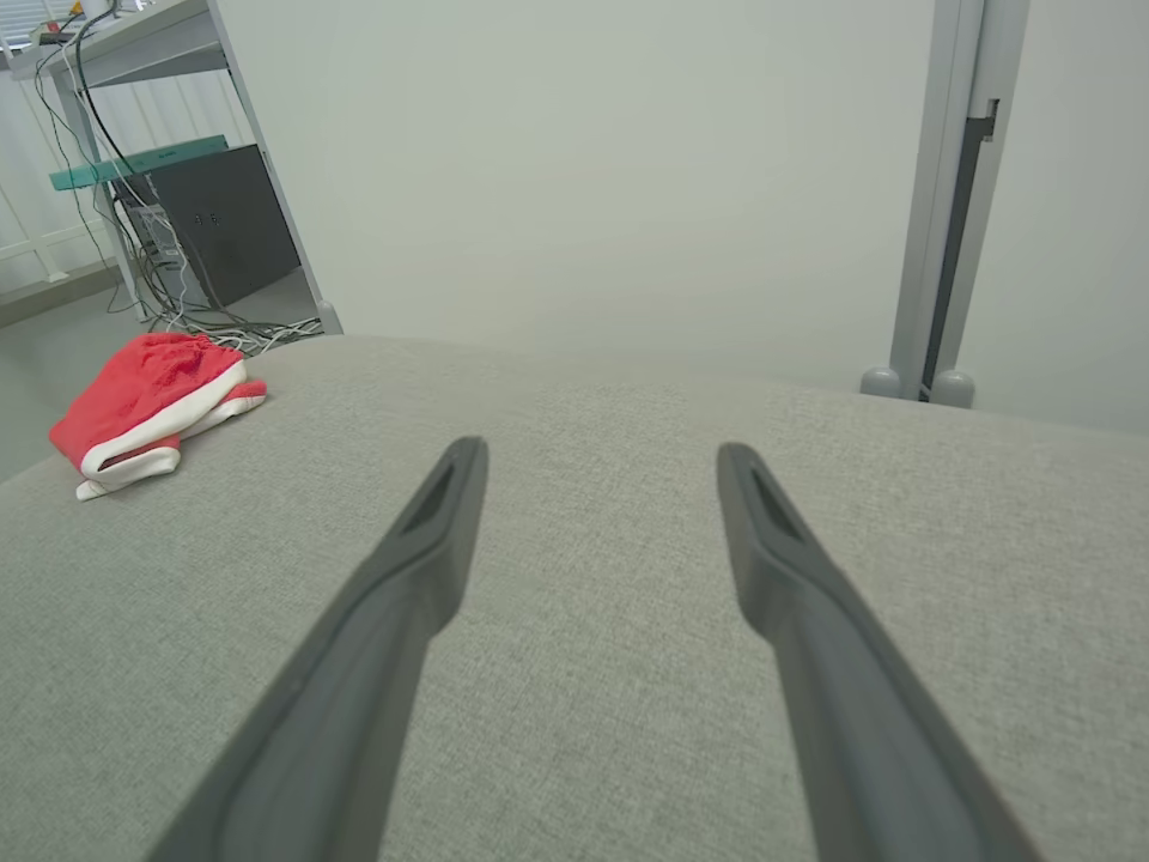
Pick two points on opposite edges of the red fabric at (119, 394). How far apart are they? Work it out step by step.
Real size: about 14.1 cm
Edge pixels: (51, 441), (206, 337)
Apparent size = sqrt((206 - 51)^2 + (441 - 337)^2) = 187 px
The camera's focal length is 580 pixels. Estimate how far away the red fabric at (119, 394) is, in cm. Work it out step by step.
Distance = focal length * real size / apparent size = 580 * 14.1 / 187 = 43.7 cm
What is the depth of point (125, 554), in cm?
30.7
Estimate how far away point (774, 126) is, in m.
0.55
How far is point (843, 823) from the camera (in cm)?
5.7
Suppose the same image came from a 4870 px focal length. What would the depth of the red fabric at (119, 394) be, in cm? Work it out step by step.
Distance = focal length * real size / apparent size = 4870 * 14.1 / 187 = 367.2 cm
